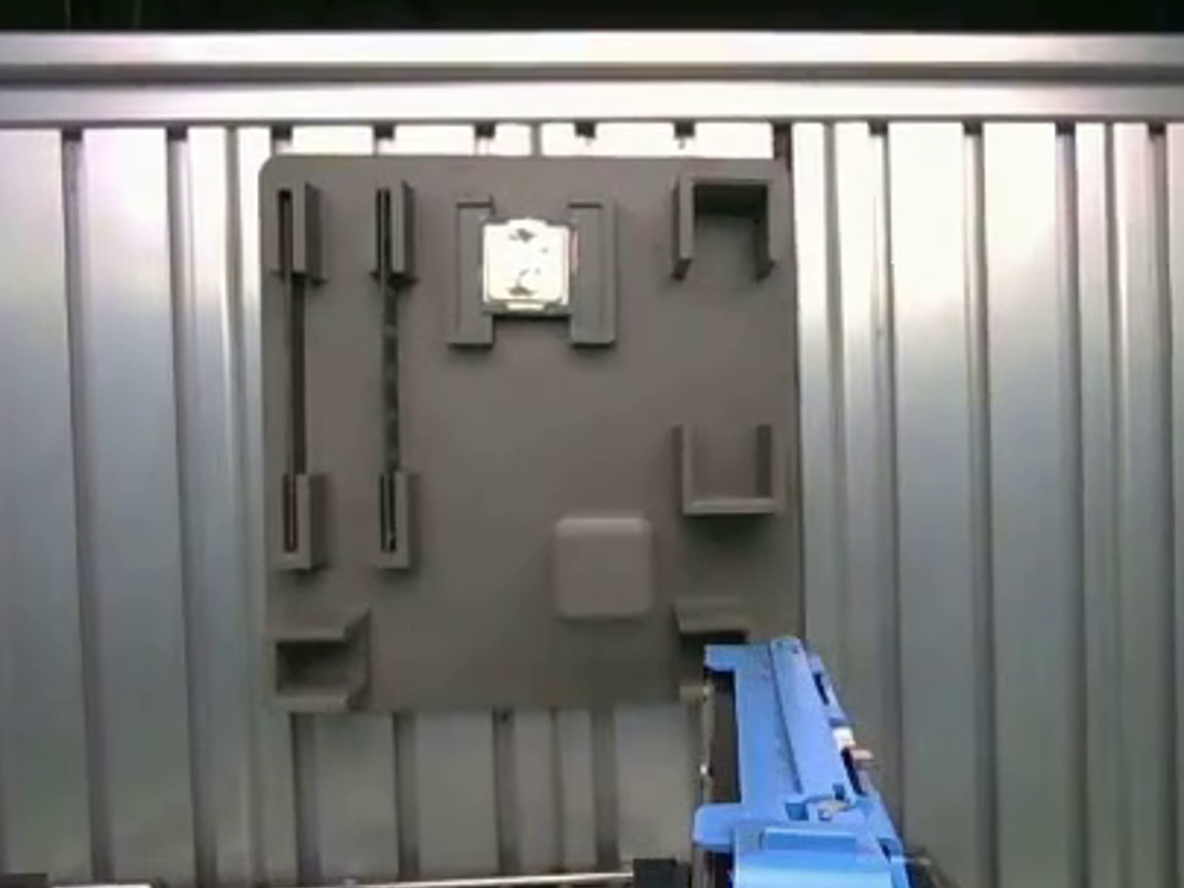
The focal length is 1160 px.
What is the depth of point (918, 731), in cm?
48.4
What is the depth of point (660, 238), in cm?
45.9
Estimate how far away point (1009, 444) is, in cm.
48.5
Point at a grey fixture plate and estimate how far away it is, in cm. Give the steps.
Pixel: (537, 438)
Edges: (530, 156), (530, 707)
Size in the image = 707 - 156 = 551 px
Physical size ≈ 21.7 cm
Depth = focal length · physical size / size in the image = 1160 · 21.7 / 551 = 45.7 cm
